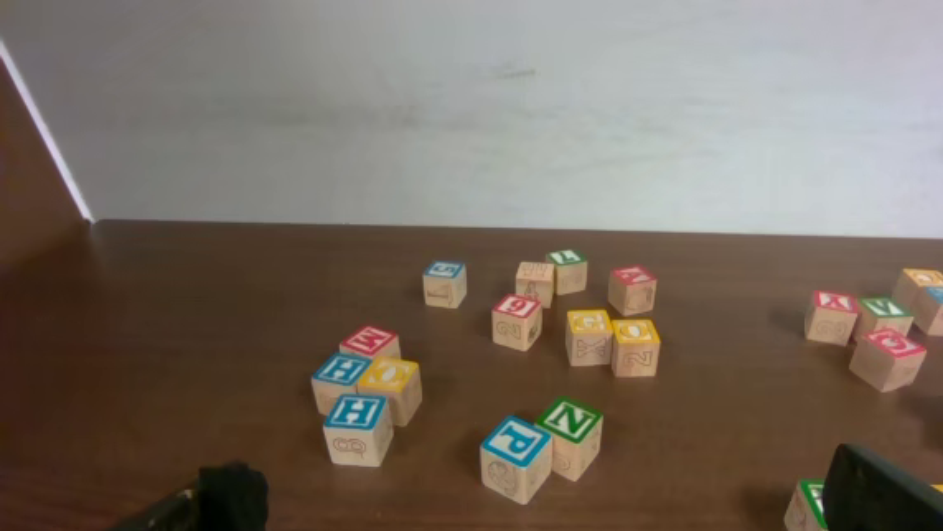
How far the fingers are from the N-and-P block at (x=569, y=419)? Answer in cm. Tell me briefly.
Roughly 21.7 centimetres.
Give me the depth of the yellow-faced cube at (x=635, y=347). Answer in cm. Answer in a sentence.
It's roughly 37.8 centimetres from the lens.
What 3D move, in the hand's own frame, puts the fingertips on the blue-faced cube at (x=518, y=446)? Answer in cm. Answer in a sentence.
It's 0.4 centimetres to the left, 12.7 centimetres down and 15.4 centimetres forward.
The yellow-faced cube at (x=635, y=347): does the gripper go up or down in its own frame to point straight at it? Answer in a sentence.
Go down.
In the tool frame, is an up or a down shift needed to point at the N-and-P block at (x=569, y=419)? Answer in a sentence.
In the gripper frame, the vertical direction toward the N-and-P block at (x=569, y=419) is down.
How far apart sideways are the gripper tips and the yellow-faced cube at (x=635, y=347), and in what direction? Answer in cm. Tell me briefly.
Probably 7.6 centimetres to the right.
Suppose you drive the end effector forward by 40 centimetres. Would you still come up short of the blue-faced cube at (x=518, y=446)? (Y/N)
N
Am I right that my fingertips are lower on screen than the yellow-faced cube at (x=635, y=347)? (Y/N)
Y.
